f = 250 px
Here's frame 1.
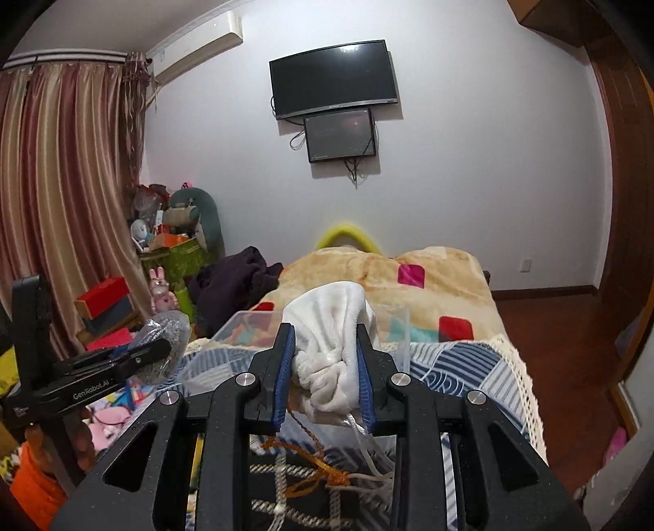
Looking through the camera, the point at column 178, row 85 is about 139.5 centimeters away.
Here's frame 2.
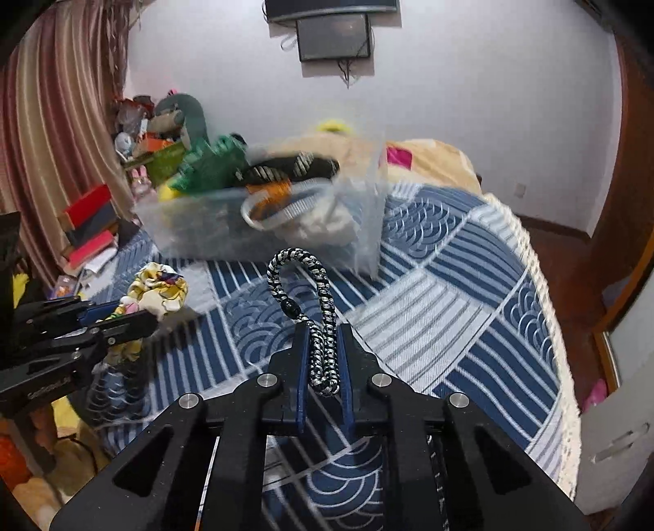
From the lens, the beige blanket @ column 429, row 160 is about 63.2 centimeters away.
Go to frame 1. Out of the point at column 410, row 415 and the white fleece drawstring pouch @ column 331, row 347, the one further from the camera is the white fleece drawstring pouch @ column 331, row 347.
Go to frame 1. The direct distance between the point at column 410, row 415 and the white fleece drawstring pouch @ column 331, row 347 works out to 5.8 centimeters.
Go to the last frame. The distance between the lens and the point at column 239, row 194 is 16.7 centimeters.
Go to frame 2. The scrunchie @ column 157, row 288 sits 15.2 centimeters from the camera.
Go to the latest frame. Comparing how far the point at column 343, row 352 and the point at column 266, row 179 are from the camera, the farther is the point at column 266, row 179.
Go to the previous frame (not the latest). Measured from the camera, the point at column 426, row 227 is 142.1 centimeters away.
